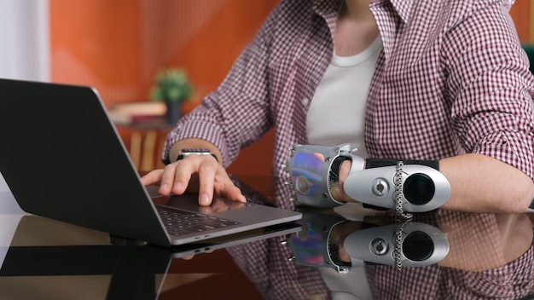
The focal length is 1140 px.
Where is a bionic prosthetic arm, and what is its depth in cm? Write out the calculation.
Location: (365, 180)
Opposite edges: (288, 170), (449, 190)
Apparent size = sqrt((449 - 288)**2 + (190 - 170)**2) = 162 px
Physical size ~ 22.7 cm
Distance from the camera = focal length * physical size / apparent size = 1140 * 22.7 / 162 = 159.7 cm
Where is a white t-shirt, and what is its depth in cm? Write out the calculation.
Location: (343, 100)
Opposite edges: (326, 145), (379, 36)
Apparent size = sqrt((379 - 326)**2 + (145 - 36)**2) = 121 px
Physical size ~ 22.5 cm
Distance from the camera = focal length * physical size / apparent size = 1140 * 22.5 / 121 = 212.0 cm
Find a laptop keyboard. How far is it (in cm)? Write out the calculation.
Location: (189, 222)
Opposite edges: (159, 216), (238, 223)
Apparent size = sqrt((238 - 159)**2 + (223 - 216)**2) = 79 px
Physical size ~ 9.9 cm
Distance from the camera = focal length * physical size / apparent size = 1140 * 9.9 / 79 = 142.9 cm
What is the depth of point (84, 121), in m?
1.27
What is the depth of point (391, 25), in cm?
201.6
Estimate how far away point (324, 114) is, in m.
2.12
